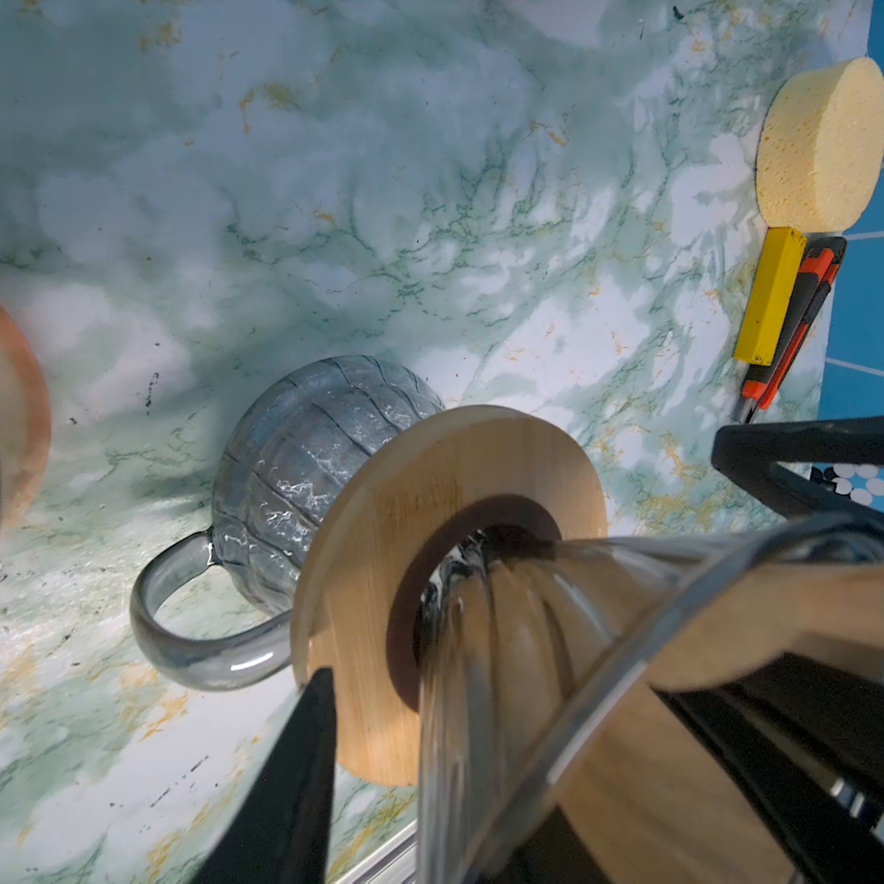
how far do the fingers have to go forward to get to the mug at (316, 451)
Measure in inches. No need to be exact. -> That'd be 3 in.
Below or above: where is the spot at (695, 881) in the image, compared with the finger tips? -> The spot at (695, 881) appears below the finger tips in the image.
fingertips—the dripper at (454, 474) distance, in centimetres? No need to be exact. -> Around 5 cm, I'd say.
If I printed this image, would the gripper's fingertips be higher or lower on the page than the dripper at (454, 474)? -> The gripper's fingertips are lower in the image.
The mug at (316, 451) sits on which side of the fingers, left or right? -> Going by the photo, left.
